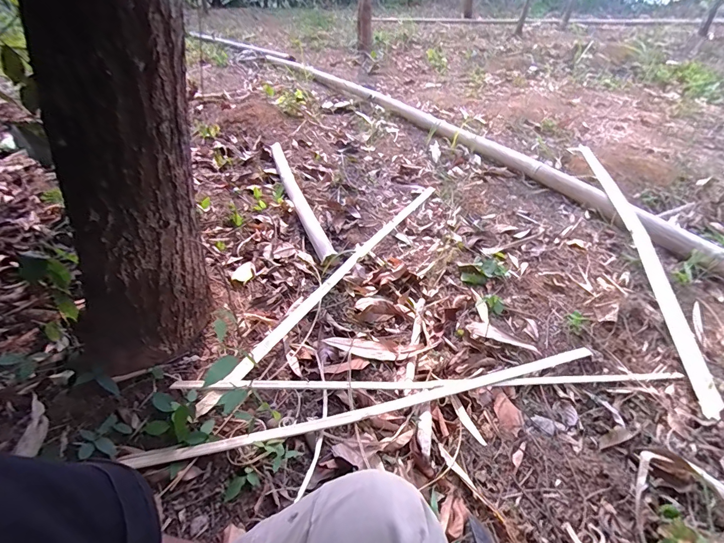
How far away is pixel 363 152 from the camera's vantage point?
1732 mm

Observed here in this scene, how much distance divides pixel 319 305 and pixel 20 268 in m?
0.923

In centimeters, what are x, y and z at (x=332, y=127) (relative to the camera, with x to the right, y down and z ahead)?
(-15.3, -75.6, 199.1)

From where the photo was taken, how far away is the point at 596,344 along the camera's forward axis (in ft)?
2.693

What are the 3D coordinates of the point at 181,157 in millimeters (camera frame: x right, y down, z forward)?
(-294, -186, 618)

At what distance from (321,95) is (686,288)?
7.177ft

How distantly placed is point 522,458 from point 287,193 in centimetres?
103.0

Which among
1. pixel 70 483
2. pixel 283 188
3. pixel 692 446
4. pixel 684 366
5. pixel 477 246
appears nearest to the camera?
pixel 70 483

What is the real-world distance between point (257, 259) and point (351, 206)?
1.303ft

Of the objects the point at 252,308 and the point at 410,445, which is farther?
the point at 252,308

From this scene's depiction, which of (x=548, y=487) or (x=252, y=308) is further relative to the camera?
(x=252, y=308)

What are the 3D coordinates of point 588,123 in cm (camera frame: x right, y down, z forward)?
(118.6, -77.3, 198.3)

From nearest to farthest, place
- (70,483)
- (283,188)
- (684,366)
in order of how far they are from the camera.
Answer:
1. (70,483)
2. (684,366)
3. (283,188)

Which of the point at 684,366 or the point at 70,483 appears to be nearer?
the point at 70,483

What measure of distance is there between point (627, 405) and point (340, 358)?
21.77 inches

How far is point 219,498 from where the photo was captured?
58.2 centimetres

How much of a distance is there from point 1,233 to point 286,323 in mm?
1182

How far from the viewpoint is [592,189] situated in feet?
4.128

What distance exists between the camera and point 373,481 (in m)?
0.398

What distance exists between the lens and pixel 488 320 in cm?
87.0

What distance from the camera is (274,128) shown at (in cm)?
183.8

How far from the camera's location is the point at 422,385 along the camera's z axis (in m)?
0.727

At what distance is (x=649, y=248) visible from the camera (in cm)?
102.1
